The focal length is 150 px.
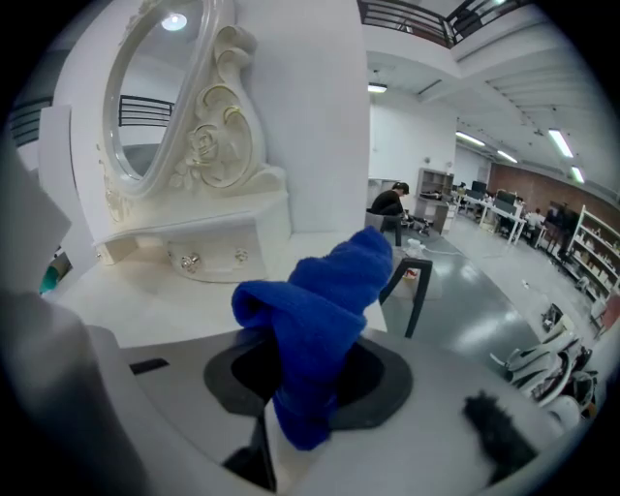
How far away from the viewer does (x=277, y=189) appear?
22.2 centimetres

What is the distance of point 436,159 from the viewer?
220.6 cm

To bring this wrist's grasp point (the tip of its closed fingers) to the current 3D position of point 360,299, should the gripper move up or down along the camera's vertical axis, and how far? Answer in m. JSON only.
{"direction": "up", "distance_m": 0.028}

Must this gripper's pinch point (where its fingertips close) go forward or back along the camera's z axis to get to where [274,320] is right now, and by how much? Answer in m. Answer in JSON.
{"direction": "back", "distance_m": 0.031}

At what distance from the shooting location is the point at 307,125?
7.60 inches

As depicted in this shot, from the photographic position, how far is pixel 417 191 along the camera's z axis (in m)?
2.571

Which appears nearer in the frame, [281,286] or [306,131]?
[281,286]

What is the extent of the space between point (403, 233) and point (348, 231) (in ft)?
7.304

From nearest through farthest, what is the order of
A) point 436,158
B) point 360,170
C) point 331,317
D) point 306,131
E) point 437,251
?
point 331,317
point 306,131
point 360,170
point 437,251
point 436,158

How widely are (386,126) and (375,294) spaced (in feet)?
10.949

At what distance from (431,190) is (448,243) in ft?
4.725

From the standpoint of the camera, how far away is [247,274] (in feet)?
0.551

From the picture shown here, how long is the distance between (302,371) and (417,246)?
26.12 inches

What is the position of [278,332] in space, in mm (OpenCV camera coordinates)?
(-19, 46, 74)

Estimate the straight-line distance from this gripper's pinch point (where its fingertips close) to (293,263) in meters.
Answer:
0.112

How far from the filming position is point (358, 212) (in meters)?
0.277

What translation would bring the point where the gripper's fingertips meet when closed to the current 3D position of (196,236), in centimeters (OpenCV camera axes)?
(-12.0, -6.7, 2.8)

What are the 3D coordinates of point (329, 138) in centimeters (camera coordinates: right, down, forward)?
(2.9, -18.5, 20.6)

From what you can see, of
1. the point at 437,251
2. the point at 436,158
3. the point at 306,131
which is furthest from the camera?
the point at 436,158

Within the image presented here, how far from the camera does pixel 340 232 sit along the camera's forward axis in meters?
0.296

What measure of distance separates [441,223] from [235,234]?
3.779 meters

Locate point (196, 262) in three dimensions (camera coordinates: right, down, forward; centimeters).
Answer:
(-14.3, 1.5, 15.2)

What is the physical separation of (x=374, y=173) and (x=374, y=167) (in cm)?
13.1

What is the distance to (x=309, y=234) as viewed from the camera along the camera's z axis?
290mm

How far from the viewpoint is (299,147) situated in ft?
0.702

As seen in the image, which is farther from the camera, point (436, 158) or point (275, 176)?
point (436, 158)
